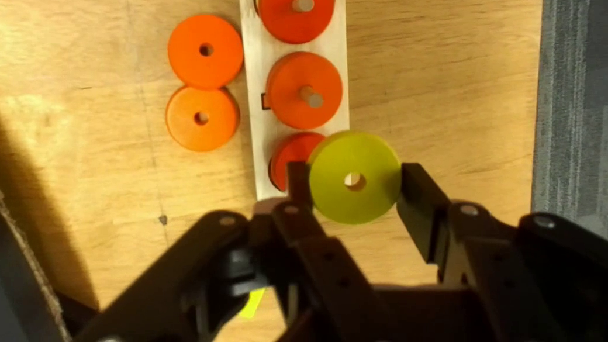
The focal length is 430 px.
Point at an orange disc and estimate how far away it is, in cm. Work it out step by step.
Pixel: (204, 47)
Endpoints: (168, 52), (243, 52)
Size in the image = 243 − 168 = 75 px
Actual size ≈ 3.6 cm
Distance = focal length × actual size ÷ size in the image = 430 × 3.6 ÷ 75 = 20.6 cm
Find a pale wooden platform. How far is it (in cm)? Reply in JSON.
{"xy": [45, 10], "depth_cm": 21.1}
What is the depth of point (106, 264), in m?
0.245
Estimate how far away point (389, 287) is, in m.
0.098
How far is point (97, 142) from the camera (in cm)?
22.9
